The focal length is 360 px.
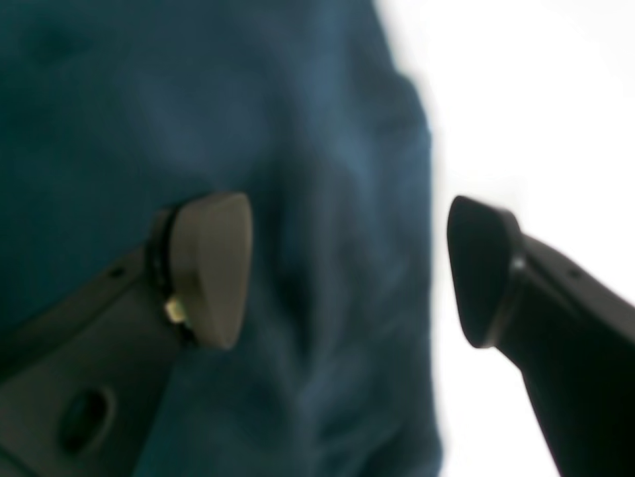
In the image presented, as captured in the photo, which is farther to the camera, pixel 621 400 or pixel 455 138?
pixel 455 138

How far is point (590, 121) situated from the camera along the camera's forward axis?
169mm

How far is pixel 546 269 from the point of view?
0.226 ft

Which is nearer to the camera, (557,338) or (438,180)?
(557,338)

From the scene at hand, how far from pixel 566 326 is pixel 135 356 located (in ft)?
0.267

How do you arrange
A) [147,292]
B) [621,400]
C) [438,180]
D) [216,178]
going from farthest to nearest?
[438,180] → [216,178] → [147,292] → [621,400]

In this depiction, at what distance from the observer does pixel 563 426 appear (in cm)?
6.3

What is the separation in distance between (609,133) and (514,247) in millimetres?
152

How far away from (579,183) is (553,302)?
13.7cm

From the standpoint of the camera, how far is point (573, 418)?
6.1 cm

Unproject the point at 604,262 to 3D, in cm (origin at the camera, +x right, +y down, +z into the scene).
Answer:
(14.0, 1.1, 16.5)

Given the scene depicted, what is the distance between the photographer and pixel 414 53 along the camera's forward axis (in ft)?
0.551

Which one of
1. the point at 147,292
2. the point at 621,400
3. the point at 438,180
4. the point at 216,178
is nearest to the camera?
the point at 621,400

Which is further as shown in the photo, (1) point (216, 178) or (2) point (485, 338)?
(1) point (216, 178)

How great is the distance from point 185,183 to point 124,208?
0.068 feet

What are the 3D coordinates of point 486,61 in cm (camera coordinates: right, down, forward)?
(8.2, -8.6, 16.9)

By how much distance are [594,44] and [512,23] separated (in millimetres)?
45

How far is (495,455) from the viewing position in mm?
157

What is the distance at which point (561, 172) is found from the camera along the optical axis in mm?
167

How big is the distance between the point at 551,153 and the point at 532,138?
1.2cm

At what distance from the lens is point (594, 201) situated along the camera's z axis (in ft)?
0.546

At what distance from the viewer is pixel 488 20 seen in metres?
0.171

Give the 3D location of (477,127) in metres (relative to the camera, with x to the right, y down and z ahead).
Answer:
(0.076, -0.053, 0.167)
